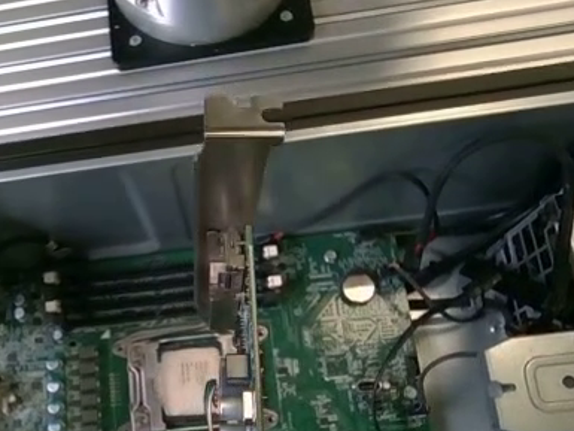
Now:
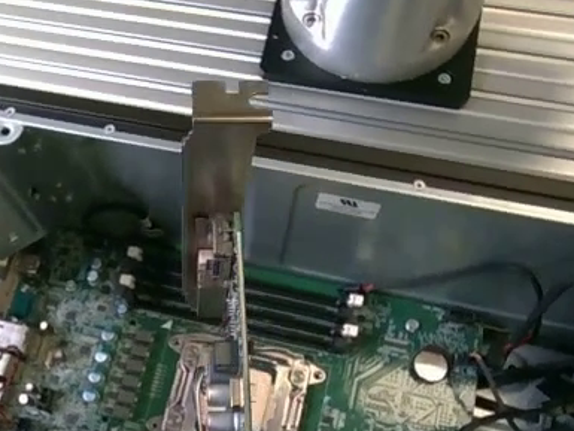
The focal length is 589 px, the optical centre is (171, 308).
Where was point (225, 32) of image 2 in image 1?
[65, 37]
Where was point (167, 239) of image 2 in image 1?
[78, 254]
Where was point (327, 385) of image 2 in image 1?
[271, 339]
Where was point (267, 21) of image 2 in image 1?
[104, 14]
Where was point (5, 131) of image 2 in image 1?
out of view
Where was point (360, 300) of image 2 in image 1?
[274, 250]
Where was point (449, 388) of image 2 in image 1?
[382, 302]
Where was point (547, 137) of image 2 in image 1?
[395, 41]
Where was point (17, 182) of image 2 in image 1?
out of view
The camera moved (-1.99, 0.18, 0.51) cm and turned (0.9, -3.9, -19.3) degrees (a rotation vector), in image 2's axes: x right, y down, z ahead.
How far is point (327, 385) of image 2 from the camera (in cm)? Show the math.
Match in image 1: (271, 339)
Lens distortion: small
With the camera's turn undone = (271, 339) rotated by (-0.9, 3.9, 19.3) degrees = (294, 387)
Parallax in x = 294 − 327 = -33 px
Pixels from centre = 294 − 171 = 123 px
Depth = (focal length × move right − pixels from centre × move ahead) / parallax = (589 × (-1.99) − 123 × 0.51) / (-33) = (-1172.11 − 62.73) / (-33) = -1234.84 / (-33) = 37.4 cm
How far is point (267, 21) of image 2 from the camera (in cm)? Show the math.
Match in image 1: (104, 14)
Lens distortion: small
With the camera's turn undone = (104, 14) rotated by (-0.9, 3.9, 19.3) degrees = (242, 26)
Parallax in x = 242 − 267 = -25 px
Pixels from centre = 242 − 171 = 71 px
Depth = (focal length × move right − pixels from centre × move ahead) / parallax = (589 × (-1.99) − 71 × 0.51) / (-25) = (-1172.11 − 36.21) / (-25) = -1208.32 / (-25) = 48.3 cm
